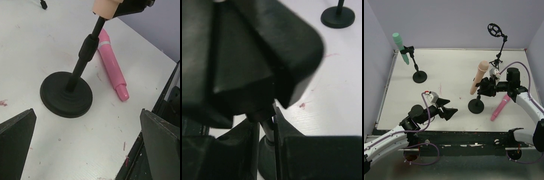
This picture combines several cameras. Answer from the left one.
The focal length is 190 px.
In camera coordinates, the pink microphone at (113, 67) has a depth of 466 millimeters.
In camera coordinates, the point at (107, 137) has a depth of 368 millimeters.
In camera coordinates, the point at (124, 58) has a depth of 566 millimeters.
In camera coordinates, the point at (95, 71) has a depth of 474 millimeters.
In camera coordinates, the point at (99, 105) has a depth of 410 millimeters.
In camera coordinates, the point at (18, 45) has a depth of 425 millimeters.
